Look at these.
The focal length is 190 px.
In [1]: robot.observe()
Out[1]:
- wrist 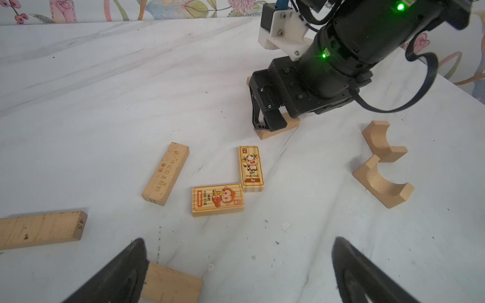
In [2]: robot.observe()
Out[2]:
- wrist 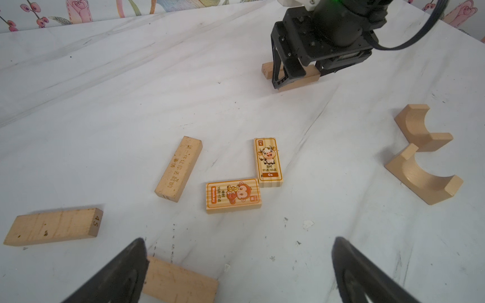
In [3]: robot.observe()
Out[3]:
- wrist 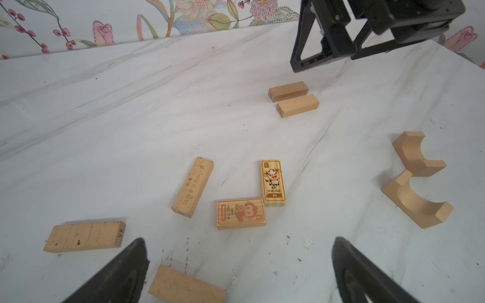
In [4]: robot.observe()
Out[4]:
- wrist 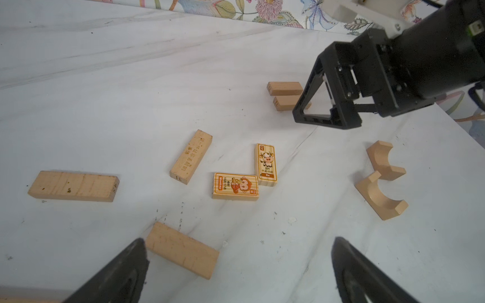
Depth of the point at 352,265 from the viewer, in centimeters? 8.1 centimeters
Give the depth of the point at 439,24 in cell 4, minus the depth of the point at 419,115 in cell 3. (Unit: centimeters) -23.1 centimeters
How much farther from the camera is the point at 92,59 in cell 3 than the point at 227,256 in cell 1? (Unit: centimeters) 21.9 centimeters
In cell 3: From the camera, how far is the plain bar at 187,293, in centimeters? 19.6 centimeters
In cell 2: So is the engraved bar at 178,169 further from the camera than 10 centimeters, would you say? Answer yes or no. yes
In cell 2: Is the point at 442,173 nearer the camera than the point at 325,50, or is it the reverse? the point at 325,50
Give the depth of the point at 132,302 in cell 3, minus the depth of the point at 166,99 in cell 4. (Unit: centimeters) -23.2 centimeters
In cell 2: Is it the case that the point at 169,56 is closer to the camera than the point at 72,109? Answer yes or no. no
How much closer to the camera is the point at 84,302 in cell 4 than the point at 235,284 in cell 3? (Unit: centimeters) 15.1 centimeters
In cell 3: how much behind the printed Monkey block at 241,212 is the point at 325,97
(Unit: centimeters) 14.0 centimeters
